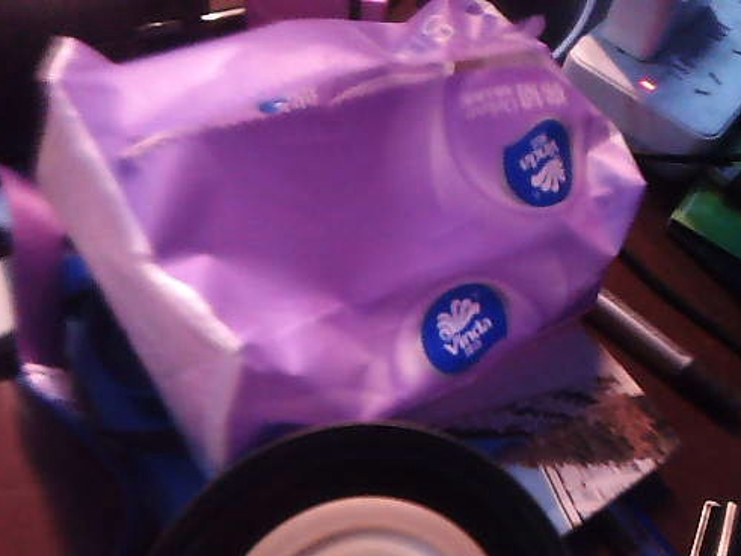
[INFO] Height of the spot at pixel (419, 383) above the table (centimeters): 5.1
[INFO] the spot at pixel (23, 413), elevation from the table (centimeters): 0.0
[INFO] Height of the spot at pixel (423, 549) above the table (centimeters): 10.8
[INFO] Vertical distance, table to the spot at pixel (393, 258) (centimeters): 6.9
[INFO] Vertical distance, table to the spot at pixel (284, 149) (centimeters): 9.0
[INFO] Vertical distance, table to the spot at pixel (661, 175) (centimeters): 0.0
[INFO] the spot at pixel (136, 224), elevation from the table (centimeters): 8.9
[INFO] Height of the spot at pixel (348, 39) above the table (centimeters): 9.1
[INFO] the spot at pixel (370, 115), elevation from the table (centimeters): 9.0
